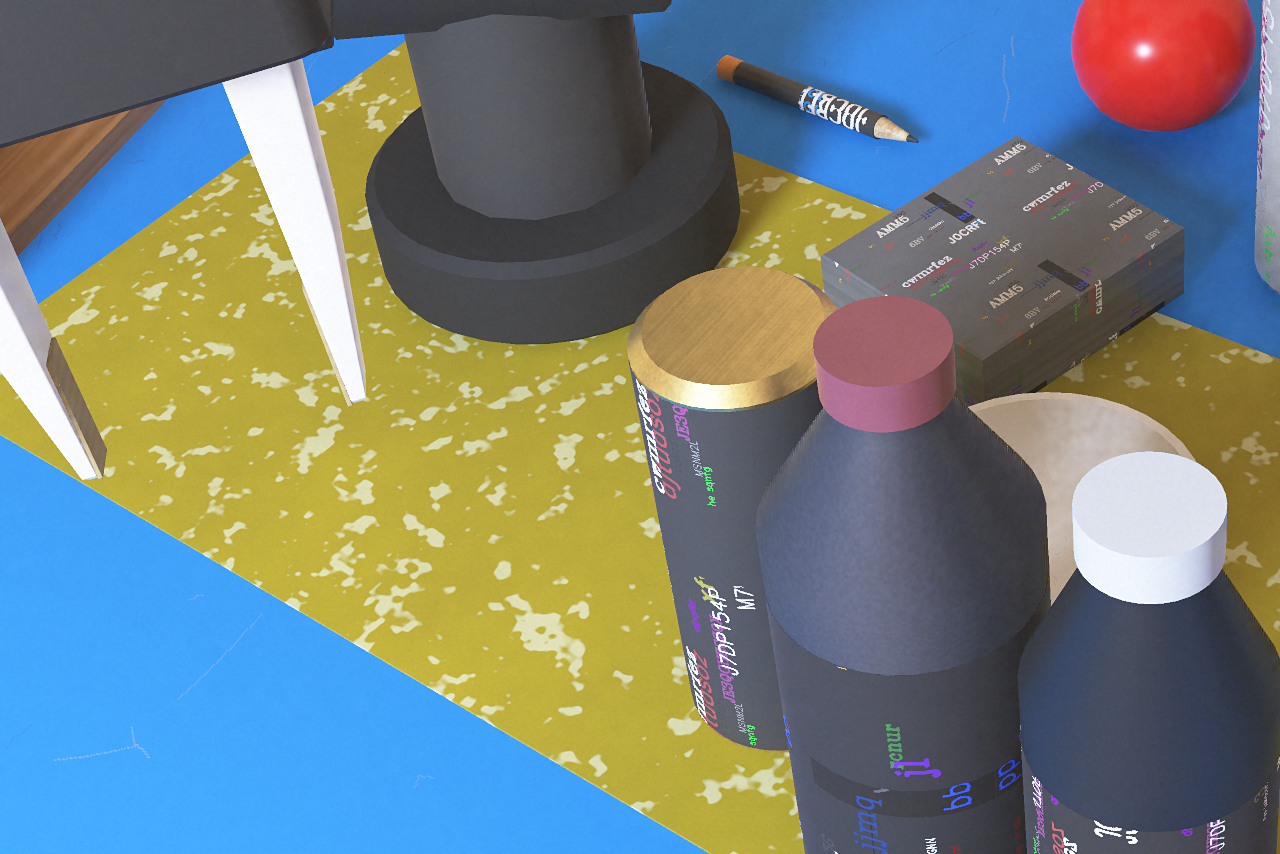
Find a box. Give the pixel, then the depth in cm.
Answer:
(1017, 266), 76.6 cm

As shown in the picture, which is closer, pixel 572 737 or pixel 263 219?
pixel 572 737

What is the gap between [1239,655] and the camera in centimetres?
49.6

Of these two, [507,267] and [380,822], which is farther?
[507,267]

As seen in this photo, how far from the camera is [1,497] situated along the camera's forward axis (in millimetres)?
797

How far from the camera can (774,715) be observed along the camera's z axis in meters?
0.654

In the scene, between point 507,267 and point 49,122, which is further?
point 507,267

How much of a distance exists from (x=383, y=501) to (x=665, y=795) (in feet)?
0.511

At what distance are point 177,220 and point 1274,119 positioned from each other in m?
0.395

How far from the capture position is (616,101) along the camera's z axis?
795 millimetres

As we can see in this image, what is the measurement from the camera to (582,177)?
0.800m

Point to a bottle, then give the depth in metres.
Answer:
[1150,679], 0.491 metres

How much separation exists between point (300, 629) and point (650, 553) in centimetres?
10.7

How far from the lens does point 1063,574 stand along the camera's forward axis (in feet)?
2.293

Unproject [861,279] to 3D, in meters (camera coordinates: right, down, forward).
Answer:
(0.070, -0.046, 0.772)

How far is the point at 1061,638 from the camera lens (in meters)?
0.503

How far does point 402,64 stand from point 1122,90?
0.940 feet

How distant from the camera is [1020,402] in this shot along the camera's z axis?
726 mm

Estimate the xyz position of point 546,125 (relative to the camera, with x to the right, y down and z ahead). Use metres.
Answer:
(-0.030, -0.097, 0.784)
